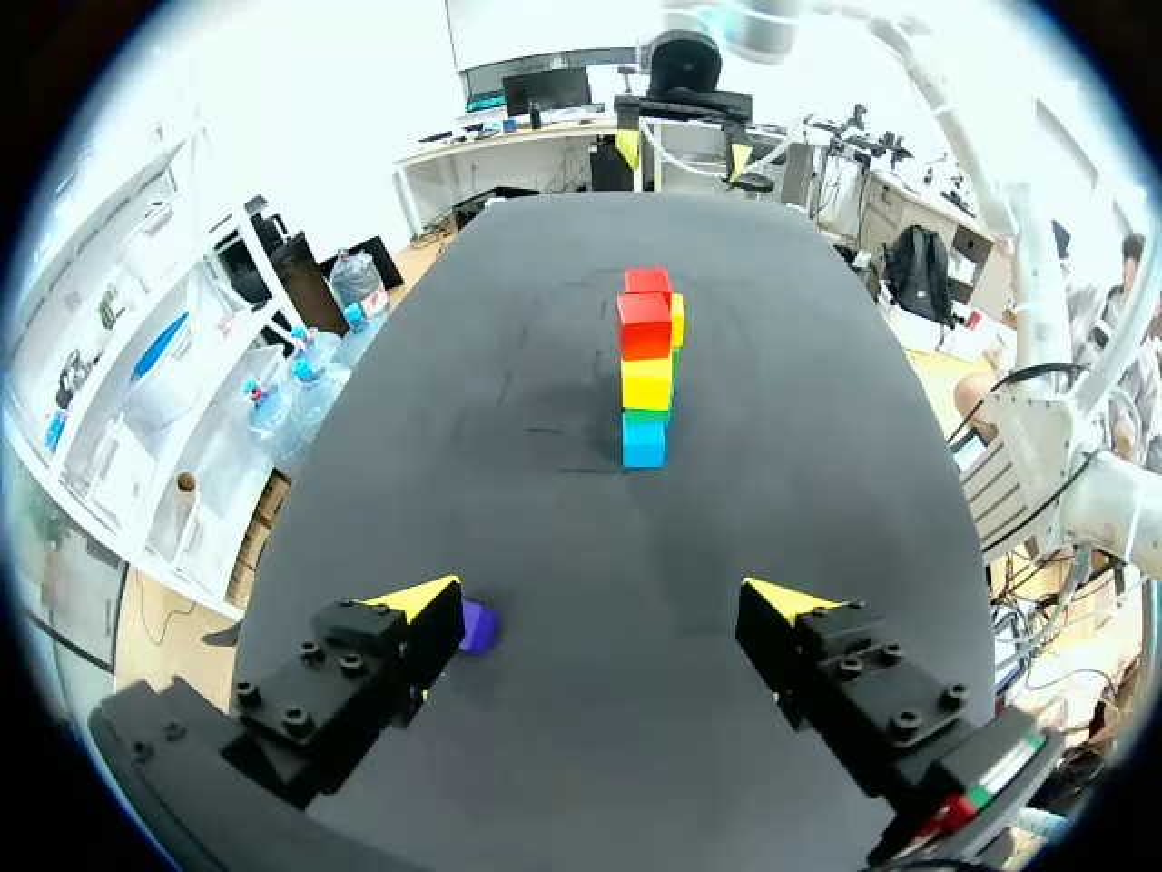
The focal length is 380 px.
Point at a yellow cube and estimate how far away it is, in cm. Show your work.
Position in the image: (647, 380)
Edge pixels: (621, 383), (670, 383)
Span in the image = 670 − 621 = 49 px
Real span ≈ 3.0 cm
Distance from the camera = focal length × real span / span in the image = 380 × 3.0 / 49 = 23.3 cm
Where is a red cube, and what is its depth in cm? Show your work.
Position in the image: (643, 313)
Edge pixels: (620, 327), (671, 325)
Span in the image = √((671 − 620)² + (327 − 325)²) = 51 px
Real span ≈ 3.0 cm
Distance from the camera = focal length × real span / span in the image = 380 × 3.0 / 51 = 22.4 cm
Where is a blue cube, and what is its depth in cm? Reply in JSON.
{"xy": [643, 436], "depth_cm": 27.2}
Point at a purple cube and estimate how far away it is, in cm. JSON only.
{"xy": [482, 622], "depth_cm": 20.7}
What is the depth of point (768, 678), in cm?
7.5
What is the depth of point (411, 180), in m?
2.18
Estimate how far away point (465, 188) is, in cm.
268.9
